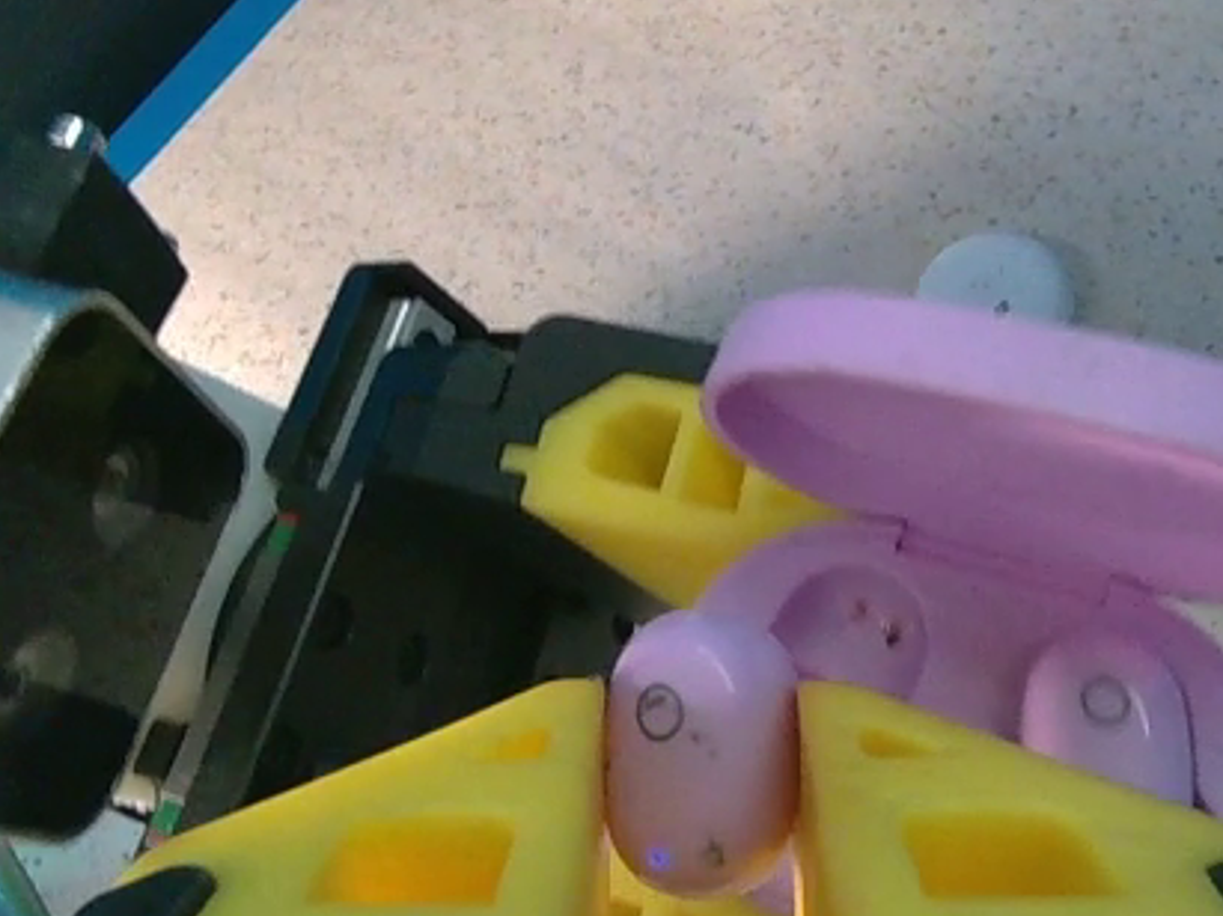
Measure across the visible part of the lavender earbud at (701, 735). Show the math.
True span ≈ 2.0 cm
Edge pixels: (698, 894), (705, 614)
Span in the image = √((705 - 698)² + (894 - 614)²) = 280 px
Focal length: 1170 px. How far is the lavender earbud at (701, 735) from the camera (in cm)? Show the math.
Depth = focal length · true span / span in the image = 1170 · 2.0 / 280 = 8.4 cm
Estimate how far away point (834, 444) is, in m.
0.121
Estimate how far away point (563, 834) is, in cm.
6.7
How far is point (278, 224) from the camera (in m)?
0.552
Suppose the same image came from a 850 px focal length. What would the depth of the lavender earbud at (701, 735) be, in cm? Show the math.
Depth = focal length · true span / span in the image = 850 · 2.0 / 280 = 6.1 cm
